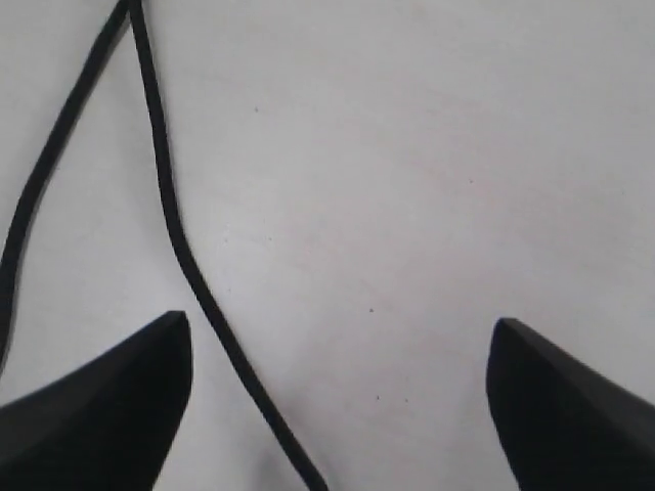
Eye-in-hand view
How far off is pixel (461, 20) from whoever took this picture?
(A) 27.7 cm (B) 131.0 cm (C) 60.2 cm
A
I need the actual distance from pixel (384, 89) to pixel (461, 20), not the on-screen one.
(A) 6.0 cm (B) 1.7 cm (C) 11.2 cm (D) 3.2 cm
A
I'd like the distance from the camera to pixel (323, 242).
(A) 24.4 cm (B) 78.6 cm (C) 43.8 cm
A
What's the camera's distance to pixel (384, 89)?
(A) 43.0 cm (B) 69.8 cm (C) 16.3 cm (D) 26.5 cm
D
Pixel (380, 259) is how far from pixel (362, 452)?
(A) 8.7 cm (B) 14.5 cm
A
Distance of pixel (362, 452) from the lens?
(A) 22.3 cm (B) 32.7 cm (C) 10.3 cm (D) 15.2 cm
A
distance camera pixel (380, 259)
(A) 14.2 cm (B) 24.4 cm
B
Let me know the depth of pixel (169, 201).
(A) 24.2 cm (B) 13.3 cm (C) 79.2 cm (D) 43.7 cm
A
